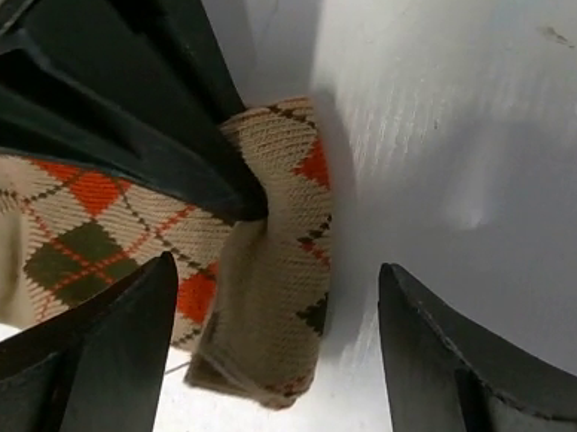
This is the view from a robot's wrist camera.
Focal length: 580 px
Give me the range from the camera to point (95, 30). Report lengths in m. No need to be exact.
Somewhere near 0.11m.
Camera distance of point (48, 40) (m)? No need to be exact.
The depth is 0.11m.
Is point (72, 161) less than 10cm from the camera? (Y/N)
N
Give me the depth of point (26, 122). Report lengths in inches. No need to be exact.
It's roughly 6in from the lens.
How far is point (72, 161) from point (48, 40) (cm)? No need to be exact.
Approximately 5cm.
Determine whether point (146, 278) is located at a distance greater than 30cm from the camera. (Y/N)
N
